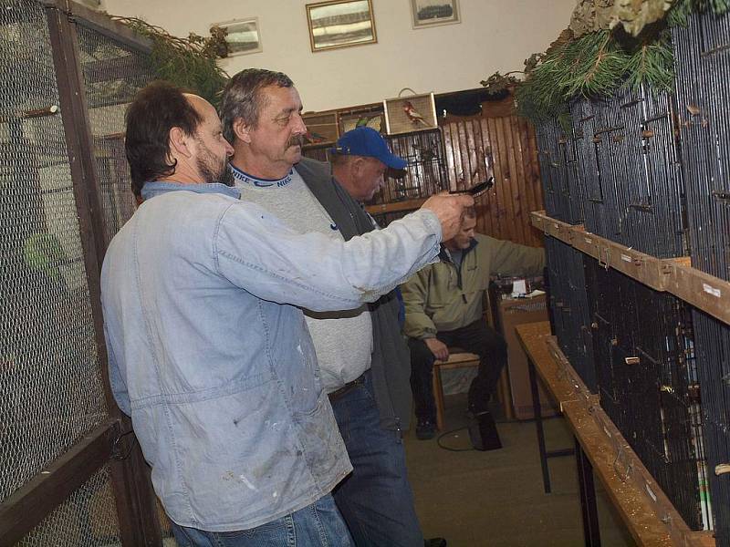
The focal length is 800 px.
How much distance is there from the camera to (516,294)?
19.6 feet

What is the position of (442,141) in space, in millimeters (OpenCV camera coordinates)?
(686, -1172, 7082)

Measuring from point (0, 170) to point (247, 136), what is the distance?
0.94m

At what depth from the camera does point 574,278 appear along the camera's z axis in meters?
3.13

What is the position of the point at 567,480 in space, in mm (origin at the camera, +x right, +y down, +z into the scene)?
(1162, 1193, 4578)

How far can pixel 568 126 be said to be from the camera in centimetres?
270

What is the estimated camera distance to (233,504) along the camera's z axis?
164 centimetres

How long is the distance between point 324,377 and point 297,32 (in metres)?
5.05

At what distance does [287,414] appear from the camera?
1688 mm

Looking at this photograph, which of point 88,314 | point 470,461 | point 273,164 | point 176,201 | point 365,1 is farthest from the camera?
point 365,1

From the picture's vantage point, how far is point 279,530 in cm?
167

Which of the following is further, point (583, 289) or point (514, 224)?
point (514, 224)

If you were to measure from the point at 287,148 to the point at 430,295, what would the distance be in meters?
3.54

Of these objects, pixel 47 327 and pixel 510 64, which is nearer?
pixel 47 327

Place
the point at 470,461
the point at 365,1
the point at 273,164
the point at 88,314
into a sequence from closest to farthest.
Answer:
the point at 88,314, the point at 273,164, the point at 470,461, the point at 365,1

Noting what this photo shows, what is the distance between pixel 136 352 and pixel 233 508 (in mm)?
384

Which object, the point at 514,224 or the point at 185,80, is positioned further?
the point at 514,224

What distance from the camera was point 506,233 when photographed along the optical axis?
23.6 ft

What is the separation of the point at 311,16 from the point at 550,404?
12.4ft

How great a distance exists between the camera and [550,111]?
2.86 meters

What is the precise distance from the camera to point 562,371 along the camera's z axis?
137 inches

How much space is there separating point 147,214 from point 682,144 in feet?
3.52

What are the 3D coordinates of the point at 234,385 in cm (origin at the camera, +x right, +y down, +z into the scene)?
(-27, 23, 162)
